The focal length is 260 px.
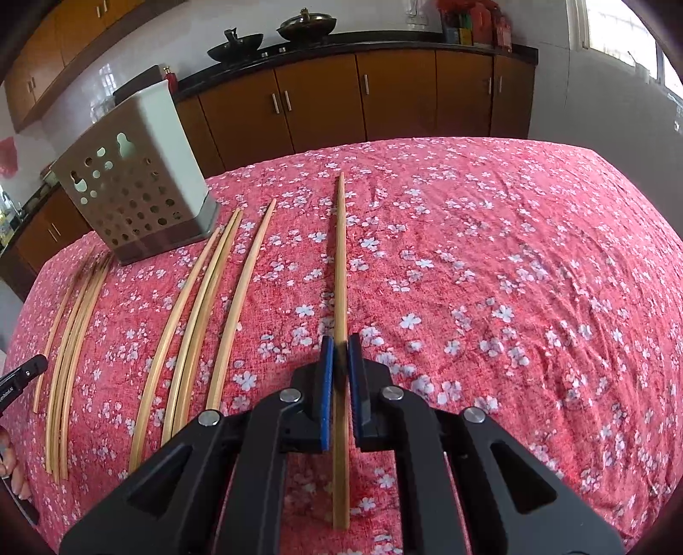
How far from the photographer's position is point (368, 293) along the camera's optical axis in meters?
0.148

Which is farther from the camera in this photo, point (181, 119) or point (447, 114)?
point (447, 114)

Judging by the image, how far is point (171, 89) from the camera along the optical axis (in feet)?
3.509

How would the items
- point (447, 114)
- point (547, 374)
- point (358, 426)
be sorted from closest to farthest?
point (358, 426) < point (547, 374) < point (447, 114)

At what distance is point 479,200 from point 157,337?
269mm

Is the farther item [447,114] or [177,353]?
[447,114]

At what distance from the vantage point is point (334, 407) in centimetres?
10.8

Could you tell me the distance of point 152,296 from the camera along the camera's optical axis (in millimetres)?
172

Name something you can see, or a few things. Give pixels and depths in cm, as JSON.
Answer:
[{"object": "holder", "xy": [132, 192], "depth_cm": 15.7}]

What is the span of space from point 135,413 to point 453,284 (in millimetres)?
211

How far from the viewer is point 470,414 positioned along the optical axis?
6.4cm

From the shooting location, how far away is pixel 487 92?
40.30 inches

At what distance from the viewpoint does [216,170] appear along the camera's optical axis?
3.842ft

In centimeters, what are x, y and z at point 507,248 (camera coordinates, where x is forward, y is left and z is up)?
(15.7, -11.6, 2.0)

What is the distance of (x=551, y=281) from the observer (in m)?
0.131

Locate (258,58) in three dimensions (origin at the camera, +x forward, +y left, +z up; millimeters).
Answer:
(917, 408, 1084)

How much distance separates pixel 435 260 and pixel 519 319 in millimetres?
64

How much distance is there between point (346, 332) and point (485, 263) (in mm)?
98
